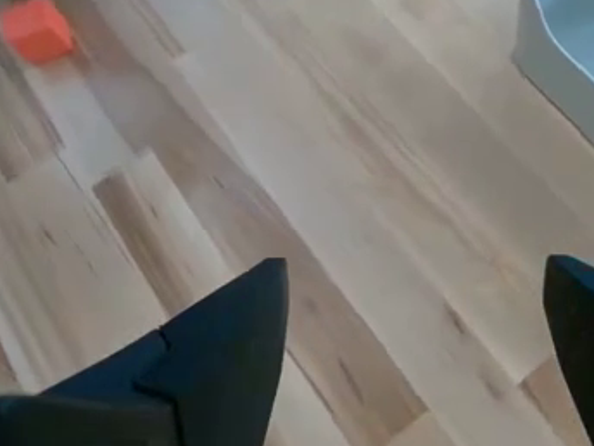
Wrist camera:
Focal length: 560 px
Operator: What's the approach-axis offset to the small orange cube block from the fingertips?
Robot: ~28.2 cm
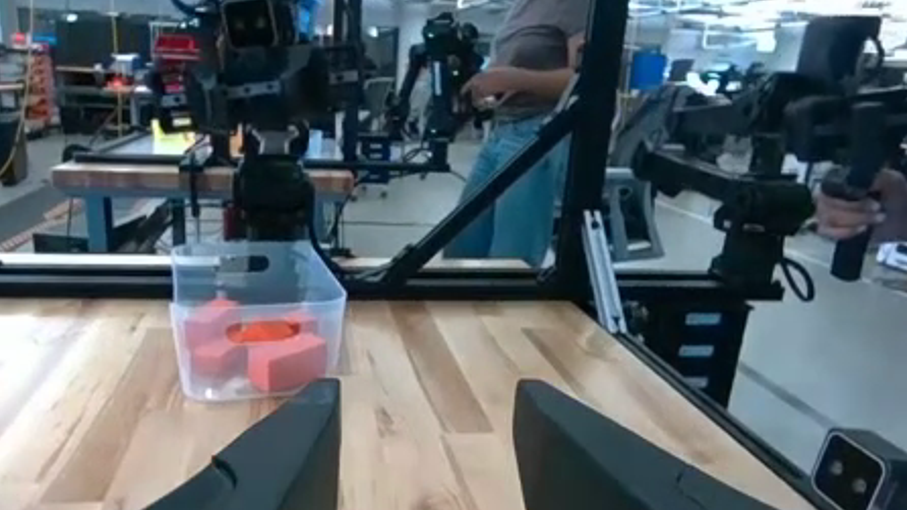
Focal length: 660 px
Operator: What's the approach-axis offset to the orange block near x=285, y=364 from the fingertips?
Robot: ~39.3 cm
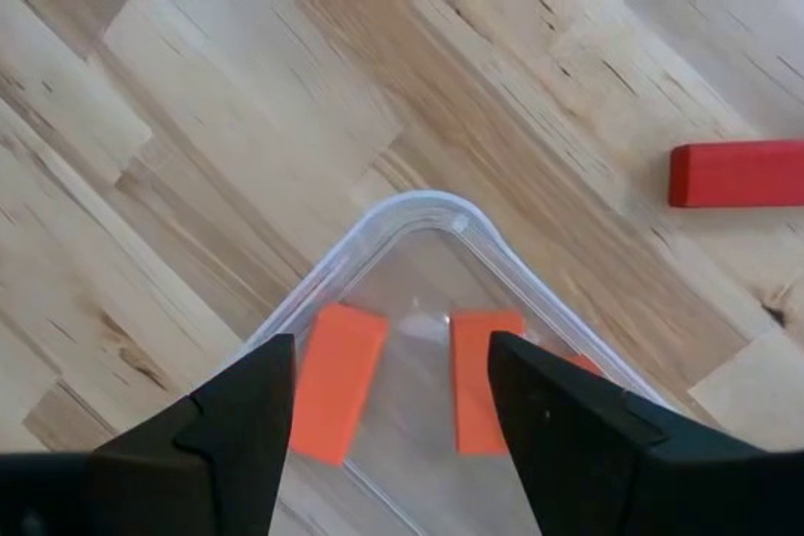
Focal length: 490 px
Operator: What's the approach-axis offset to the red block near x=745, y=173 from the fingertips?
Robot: ~8.9 cm
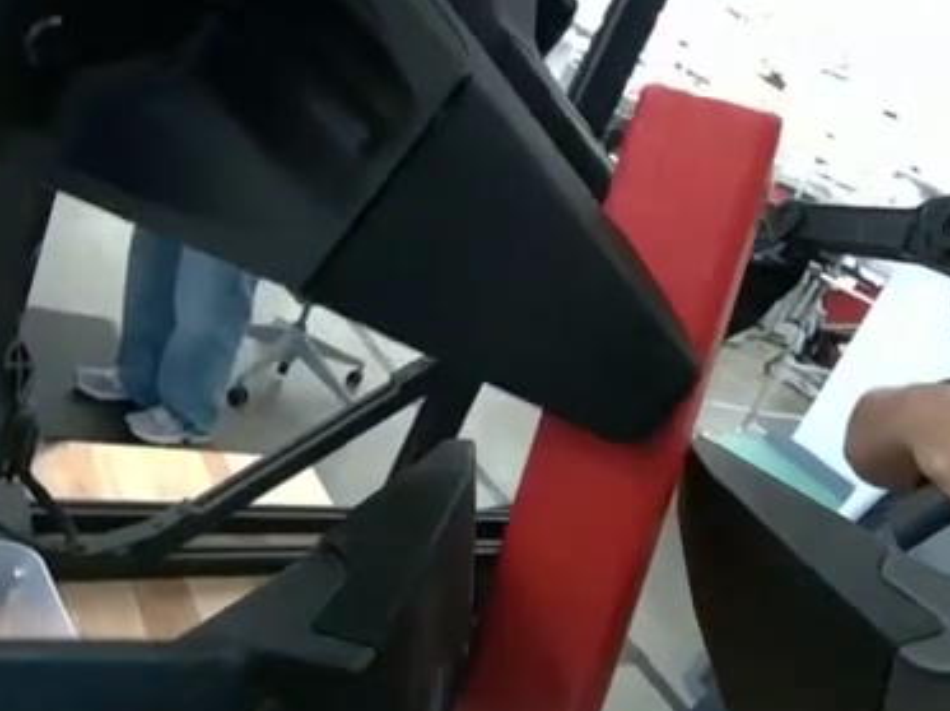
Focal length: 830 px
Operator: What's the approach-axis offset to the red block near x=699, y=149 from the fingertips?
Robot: ~1.1 cm
